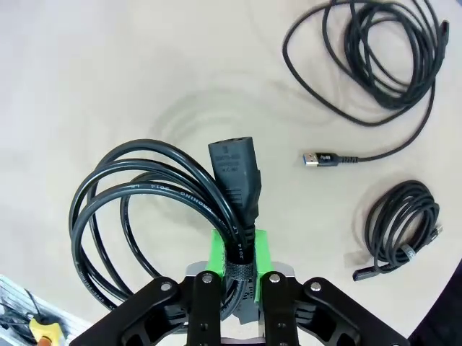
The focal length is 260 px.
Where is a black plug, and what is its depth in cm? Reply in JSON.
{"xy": [232, 172], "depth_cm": 12.6}
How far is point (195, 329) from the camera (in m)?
0.077
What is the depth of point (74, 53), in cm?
20.9
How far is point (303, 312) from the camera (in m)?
0.096
